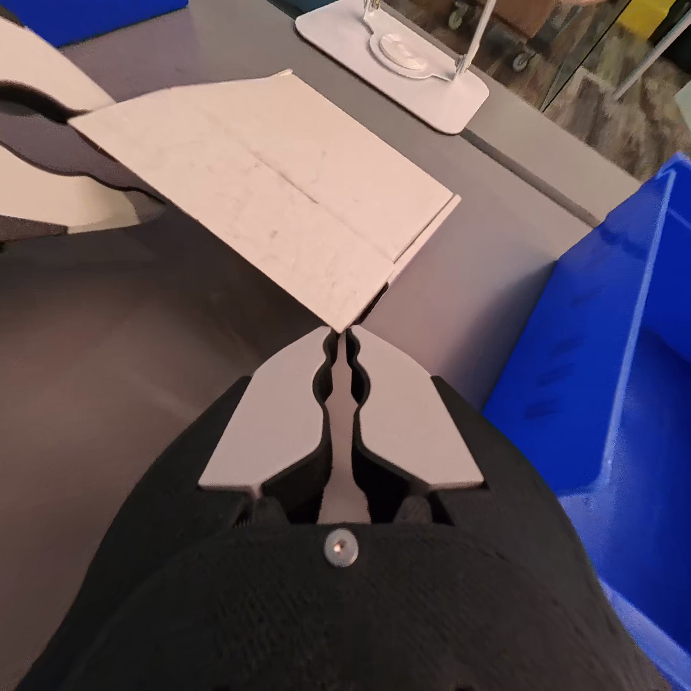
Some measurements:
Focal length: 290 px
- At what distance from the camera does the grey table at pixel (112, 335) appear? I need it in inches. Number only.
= 6
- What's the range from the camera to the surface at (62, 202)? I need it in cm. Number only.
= 13
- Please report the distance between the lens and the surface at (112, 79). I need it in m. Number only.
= 0.23
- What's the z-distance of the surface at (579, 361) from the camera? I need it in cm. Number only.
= 14
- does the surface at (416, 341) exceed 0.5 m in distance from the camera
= No.
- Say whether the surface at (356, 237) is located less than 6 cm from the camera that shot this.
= No.
